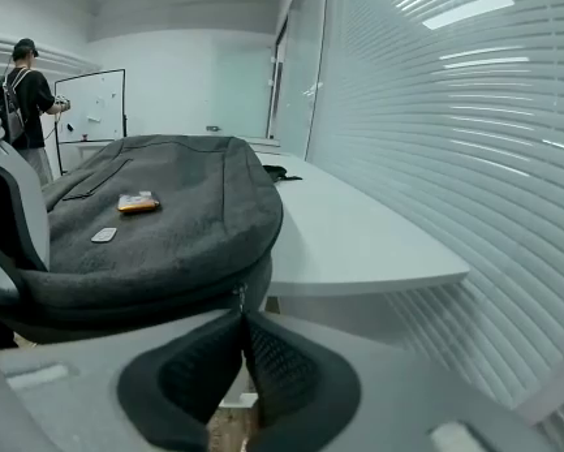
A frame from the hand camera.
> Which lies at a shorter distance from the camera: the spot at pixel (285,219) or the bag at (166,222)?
The bag at (166,222).
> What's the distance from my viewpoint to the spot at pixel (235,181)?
263 mm.
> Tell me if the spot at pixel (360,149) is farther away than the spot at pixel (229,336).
Yes.
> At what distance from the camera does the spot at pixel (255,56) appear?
2226 mm.
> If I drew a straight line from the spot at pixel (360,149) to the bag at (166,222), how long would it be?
609 mm.
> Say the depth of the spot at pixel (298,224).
285 mm.
